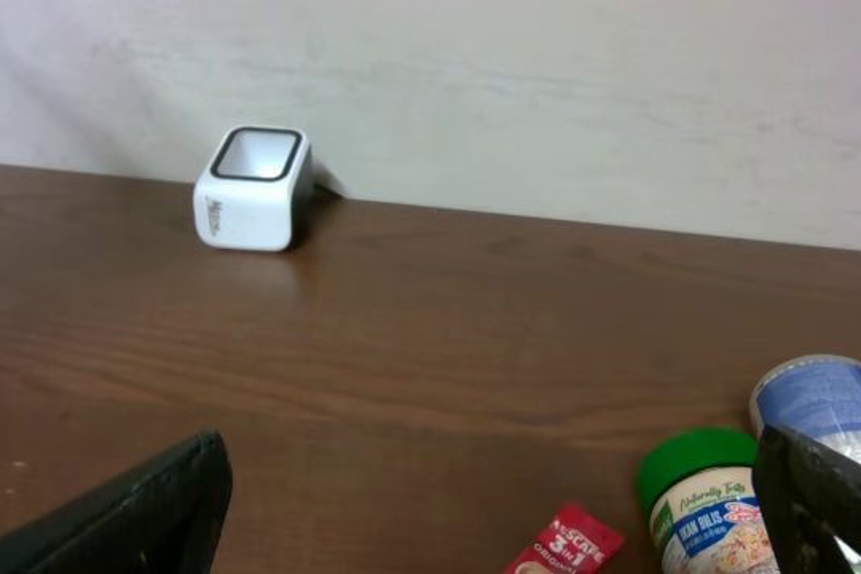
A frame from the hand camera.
Input: remaining TCP advance to the red sachet (inches)? Leave out the unit.
Output: 4.3
Input: Sideways move to line up with the green-lidded jar, please. (in inches) Leave out the unit. Positive means right.
Output: +3.7
Input: How far apart sideways are the gripper tips and the white barcode scanner, and in what direction (inches)? Leave out the unit. Count right as positive.
Output: -8.2
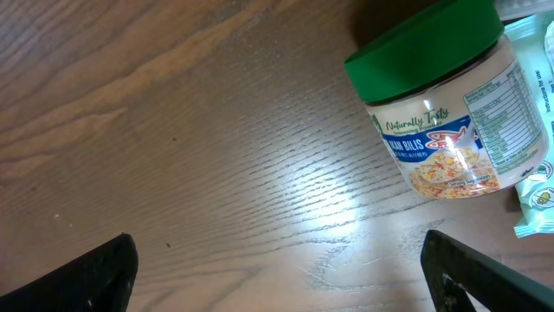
Input: remaining TCP advance to the green-lidded jar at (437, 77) (inches)? Leave out the unit.
Output: 1.7
Input: Sideways move to line up with the green-lidded jar, please. (in inches) Leave out the unit. Use signs: + is right.
Output: +2.6
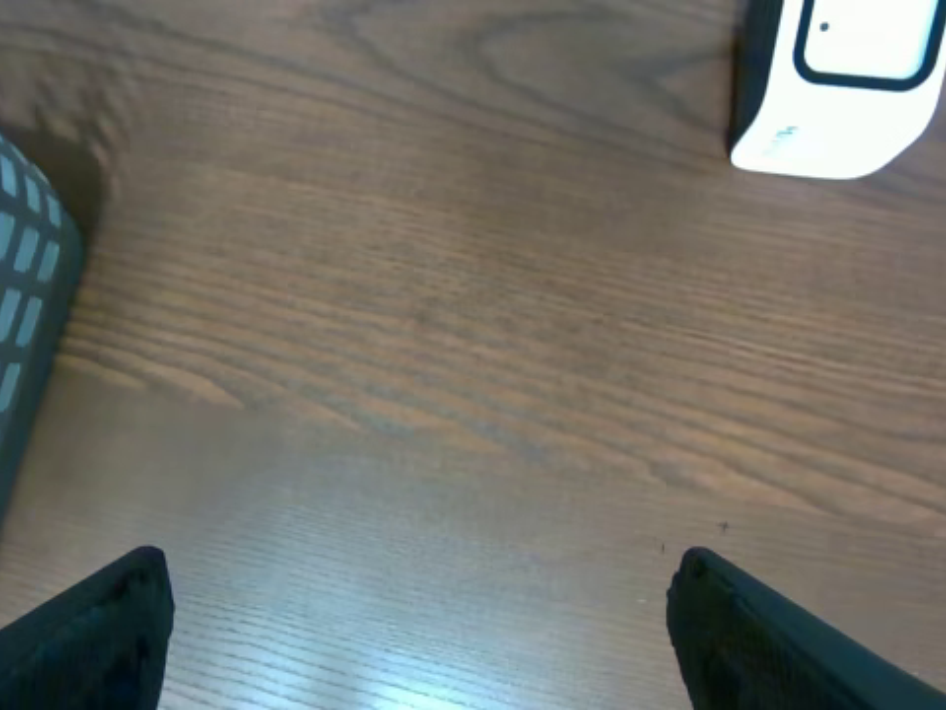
Input: remaining TCP advance to the white barcode scanner (inches)? Leave out the unit.
Output: 11.6
Input: Sideways move to line up with the white barcode scanner, please. (in inches) Leave out the unit. Use signs: + is right.
Output: +8.6
